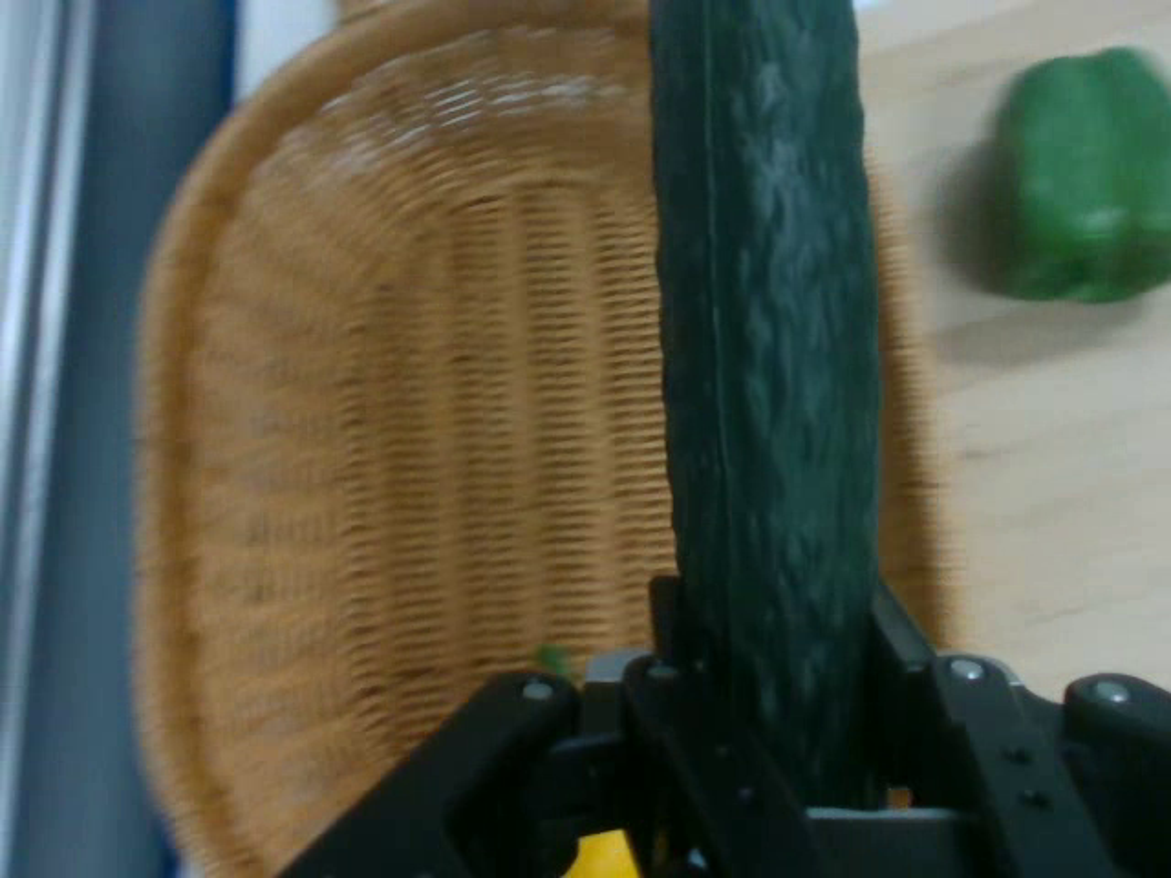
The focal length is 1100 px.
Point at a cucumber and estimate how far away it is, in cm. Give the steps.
Location: (765, 366)
Endpoints: (666, 404), (880, 394)
Span in the image = √((880 − 666)² + (404 − 394)²) = 214 px
True span ≈ 2.9 cm
Depth = focal length × true span / span in the image = 1100 × 2.9 / 214 = 14.9 cm
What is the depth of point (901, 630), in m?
0.150
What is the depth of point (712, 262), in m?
0.145
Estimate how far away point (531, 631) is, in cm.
41.3
